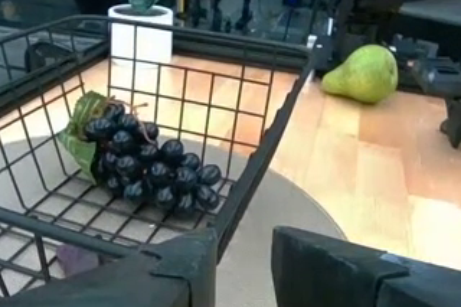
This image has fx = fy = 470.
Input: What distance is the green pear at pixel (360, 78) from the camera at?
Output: ~64.1 centimeters
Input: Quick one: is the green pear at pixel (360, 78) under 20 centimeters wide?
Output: Yes
